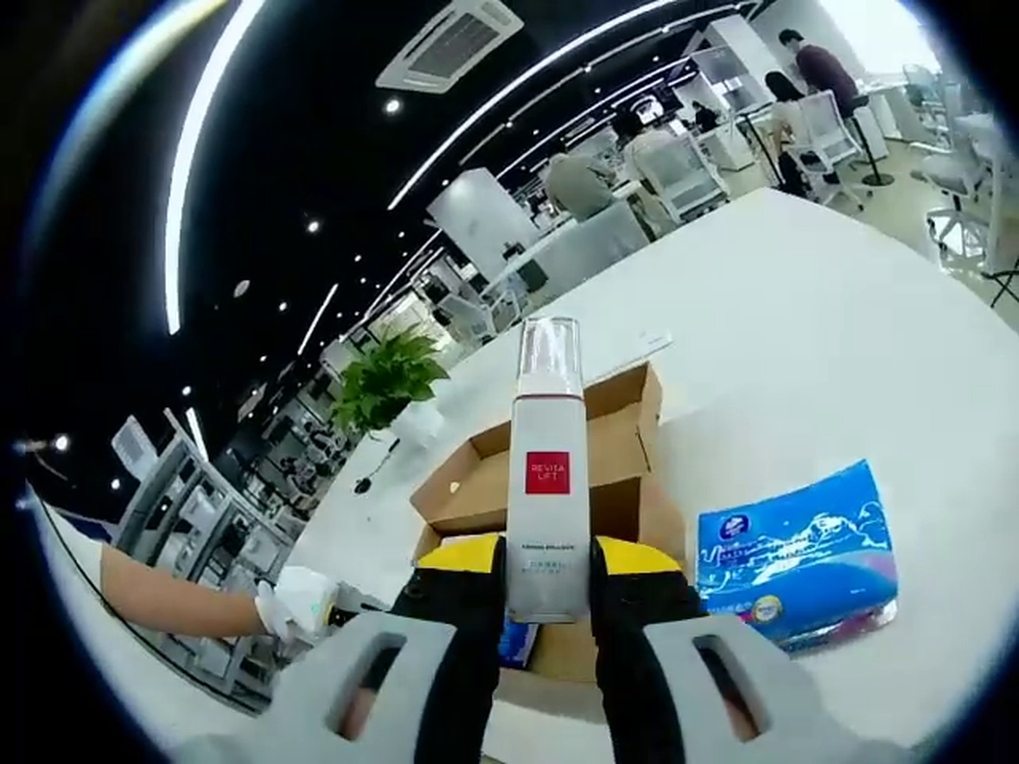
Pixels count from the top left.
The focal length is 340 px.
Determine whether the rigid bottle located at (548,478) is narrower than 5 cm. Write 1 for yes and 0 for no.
1
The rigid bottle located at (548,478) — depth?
It's roughly 11.0 cm from the lens.
